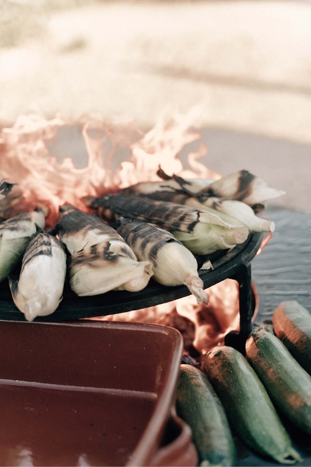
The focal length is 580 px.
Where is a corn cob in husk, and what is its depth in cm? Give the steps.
Position in the image: (176, 222)
Edge pixels: (88, 199), (242, 241)
Span in the image = √((242 − 88)² + (241 − 199)²) = 160 px
True span ≈ 19.7 cm
Distance from the camera = focal length × true span / span in the image = 580 × 19.7 / 160 = 71.4 cm
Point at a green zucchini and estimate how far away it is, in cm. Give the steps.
Position in the image: (248, 404)
Edge pixels: (212, 349), (285, 462)
Span in the image = √((285 − 212)² + (462 − 349)²) = 135 px
True span ≈ 14.6 cm
Distance from the camera = focal length × true span / span in the image = 580 × 14.6 / 135 = 62.7 cm
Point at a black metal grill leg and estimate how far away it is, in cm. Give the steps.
Position in the image: (243, 308)
Edge pixels: (239, 350), (246, 261)
Span in the image = √((246 − 239)² + (350 − 261)²) = 89 px
True span ≈ 11.3 cm
Distance from the camera = focal length × true span / span in the image = 580 × 11.3 / 89 = 73.6 cm
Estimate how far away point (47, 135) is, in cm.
92.3
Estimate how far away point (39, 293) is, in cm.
61.1
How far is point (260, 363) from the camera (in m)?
0.678
